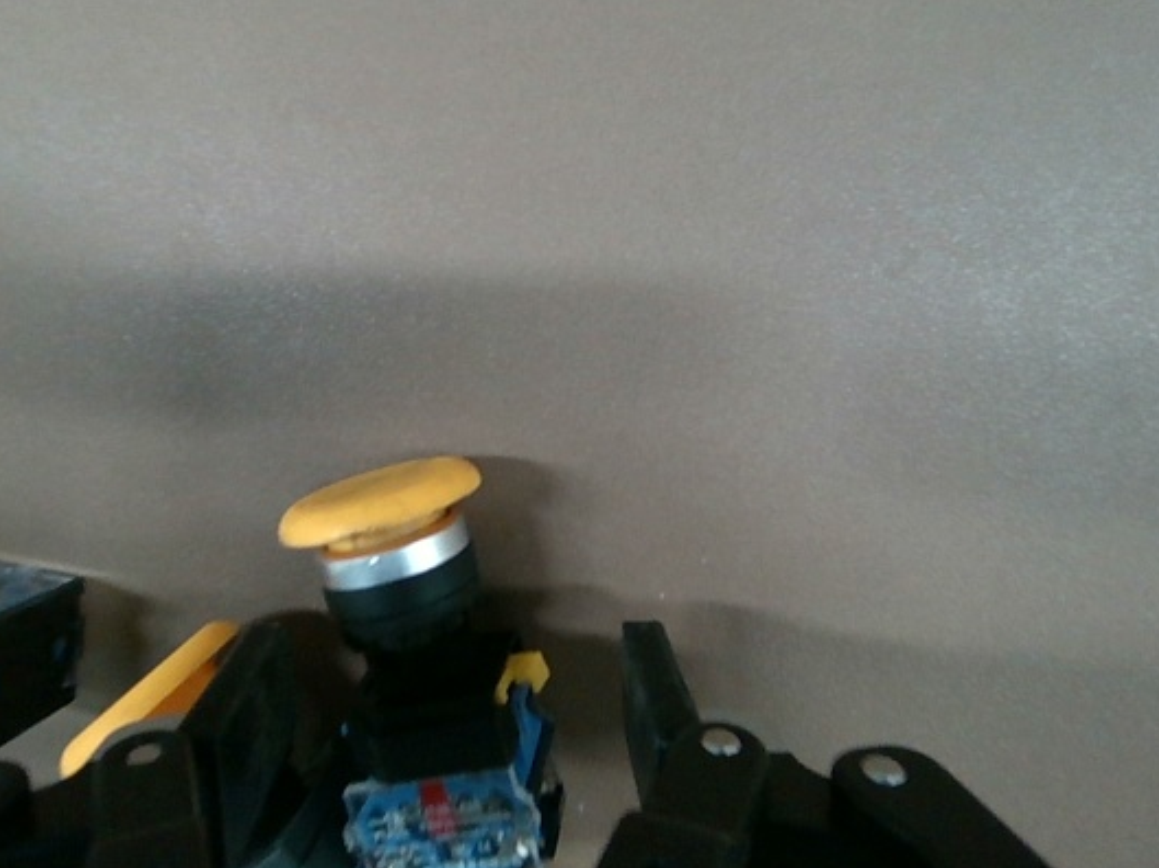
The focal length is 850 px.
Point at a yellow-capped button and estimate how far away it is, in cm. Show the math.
Position in the image: (386, 503)
Endpoints: (279, 536), (481, 478)
Size in pixels = √((481 - 279)² + (536 - 478)²) = 210 px
Physical size ≈ 3.8 cm
Depth = focal length · physical size / size in pixels = 850 · 3.8 / 210 = 15.4 cm
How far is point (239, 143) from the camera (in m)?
0.18
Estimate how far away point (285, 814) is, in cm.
15.9
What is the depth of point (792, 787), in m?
0.11
